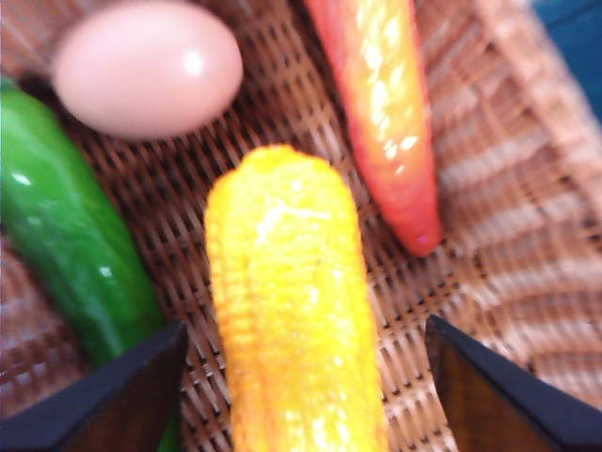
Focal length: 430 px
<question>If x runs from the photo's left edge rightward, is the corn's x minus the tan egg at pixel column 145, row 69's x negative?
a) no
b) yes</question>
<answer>a) no</answer>
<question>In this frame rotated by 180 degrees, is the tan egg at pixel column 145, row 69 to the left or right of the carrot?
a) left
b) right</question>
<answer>b) right</answer>
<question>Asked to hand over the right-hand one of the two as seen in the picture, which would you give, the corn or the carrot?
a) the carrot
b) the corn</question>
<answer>a) the carrot</answer>
